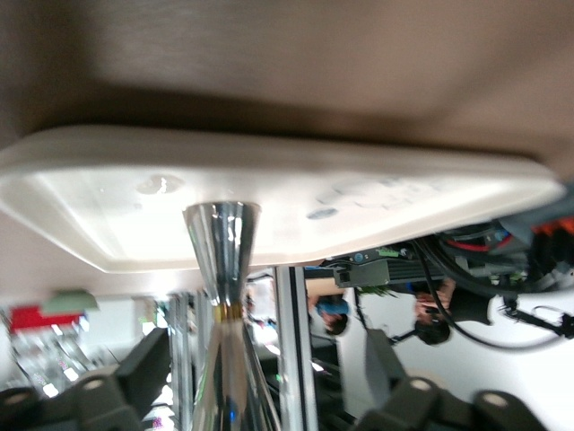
(1) What distance is the upright shiny metal jigger at pixel <222, 260> from the robot's fingertips?
Solution: 4.8 cm
